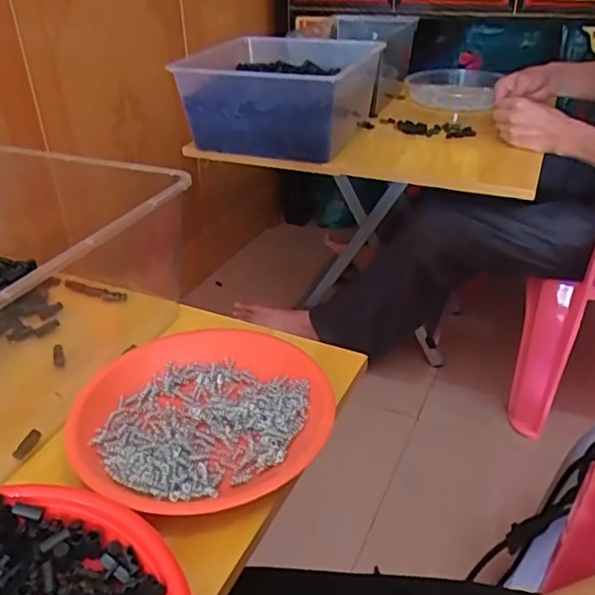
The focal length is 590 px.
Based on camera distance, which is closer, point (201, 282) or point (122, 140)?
point (122, 140)

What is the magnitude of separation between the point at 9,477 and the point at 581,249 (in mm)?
873

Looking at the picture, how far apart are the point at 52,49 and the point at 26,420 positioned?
813 mm

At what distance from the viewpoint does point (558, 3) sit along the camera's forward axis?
1.375m

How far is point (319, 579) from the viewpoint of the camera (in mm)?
485

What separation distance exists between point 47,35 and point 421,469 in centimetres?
102.5

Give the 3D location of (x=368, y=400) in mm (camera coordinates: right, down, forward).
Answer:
(147, 212, 1217)

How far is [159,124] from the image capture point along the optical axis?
124.1 centimetres

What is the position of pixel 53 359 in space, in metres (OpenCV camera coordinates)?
(-0.219, 0.056, 0.530)

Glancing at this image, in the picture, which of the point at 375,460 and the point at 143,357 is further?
the point at 375,460

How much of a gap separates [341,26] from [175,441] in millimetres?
1156

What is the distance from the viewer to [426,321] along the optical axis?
1.265 meters

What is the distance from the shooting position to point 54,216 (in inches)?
41.76

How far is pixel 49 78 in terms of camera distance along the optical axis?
104.3 cm

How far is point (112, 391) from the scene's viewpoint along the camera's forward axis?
477mm

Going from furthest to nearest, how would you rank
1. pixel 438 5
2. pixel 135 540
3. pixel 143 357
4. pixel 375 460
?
1. pixel 438 5
2. pixel 375 460
3. pixel 143 357
4. pixel 135 540

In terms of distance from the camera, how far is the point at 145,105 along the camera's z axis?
121.3cm

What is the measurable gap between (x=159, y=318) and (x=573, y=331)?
0.749 m

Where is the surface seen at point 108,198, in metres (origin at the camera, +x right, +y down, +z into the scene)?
(-0.337, -0.176, 1.053)

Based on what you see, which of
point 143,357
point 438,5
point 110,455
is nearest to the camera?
point 110,455

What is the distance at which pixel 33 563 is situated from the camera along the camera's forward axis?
0.349 metres

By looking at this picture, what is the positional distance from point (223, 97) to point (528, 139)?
515mm

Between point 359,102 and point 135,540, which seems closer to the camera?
point 135,540
